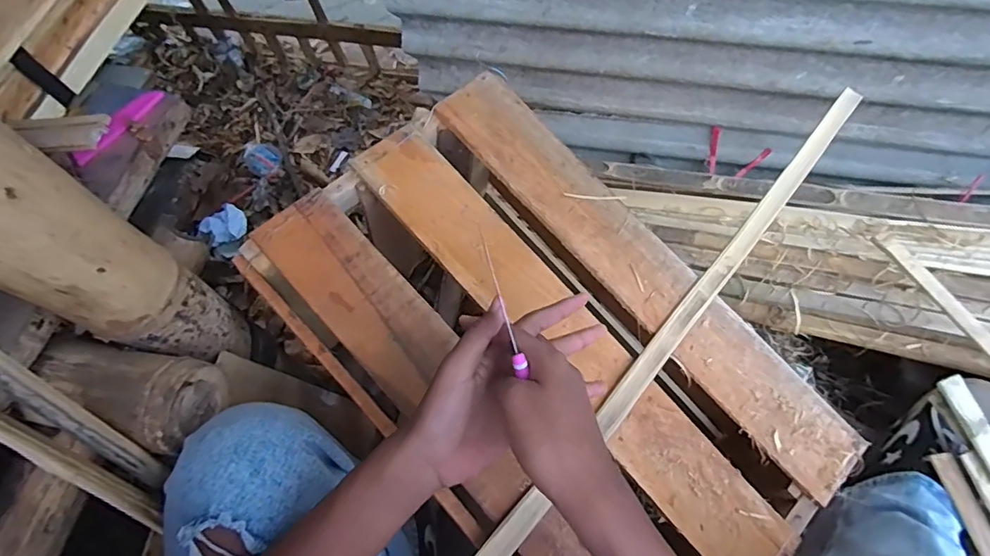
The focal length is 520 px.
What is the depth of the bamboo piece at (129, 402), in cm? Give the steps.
Endpoints: (55, 334), (196, 428)
True size ≈ 14.5 cm
Size in the image = √((196 − 55)² + (428 − 334)²) = 169 px
Depth = focal length × true size / size in the image = 520 × 14.5 / 169 = 44.6 cm
